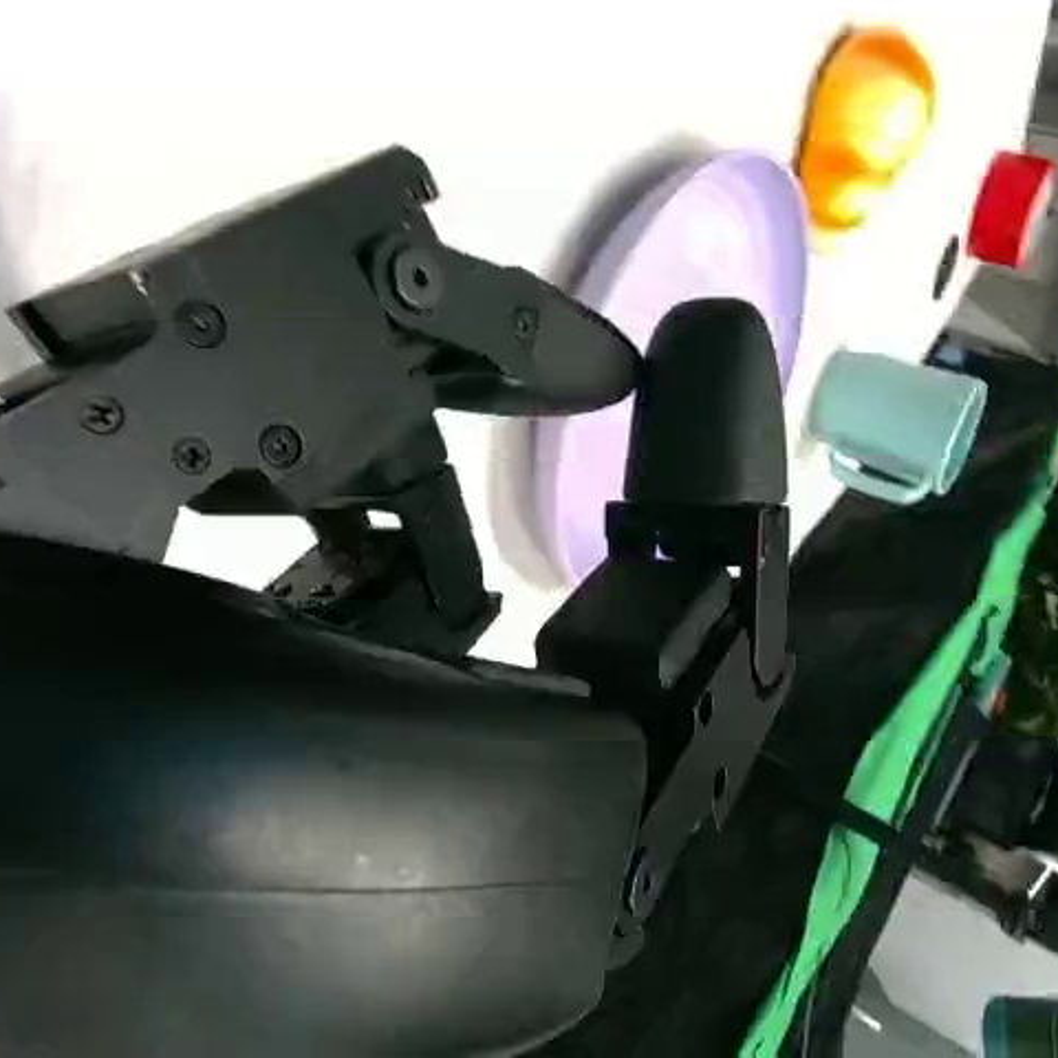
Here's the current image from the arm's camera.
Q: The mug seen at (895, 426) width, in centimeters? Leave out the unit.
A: 11.5
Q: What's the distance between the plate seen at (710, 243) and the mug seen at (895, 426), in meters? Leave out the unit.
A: 0.226
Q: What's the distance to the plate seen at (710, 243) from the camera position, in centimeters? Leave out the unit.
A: 37.0
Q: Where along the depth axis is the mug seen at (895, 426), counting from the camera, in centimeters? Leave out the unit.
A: 54.7
